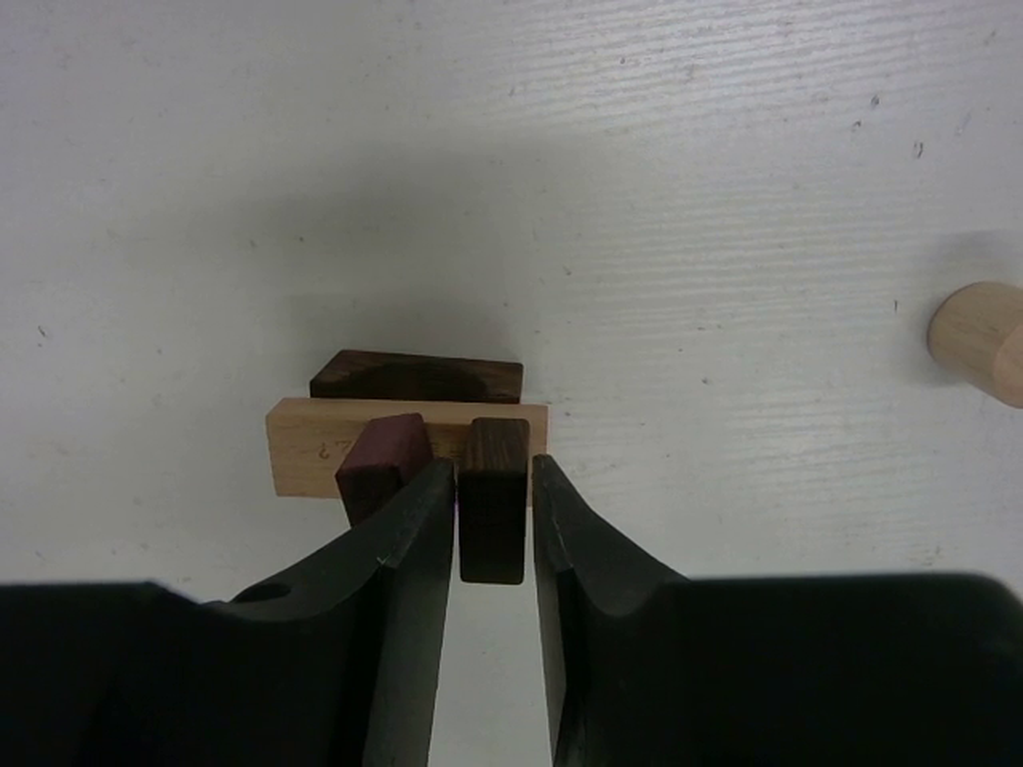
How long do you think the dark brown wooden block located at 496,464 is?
38 mm
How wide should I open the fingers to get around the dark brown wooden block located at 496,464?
14 mm
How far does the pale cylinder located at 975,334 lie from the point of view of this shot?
172 mm
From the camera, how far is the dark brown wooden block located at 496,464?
137 mm
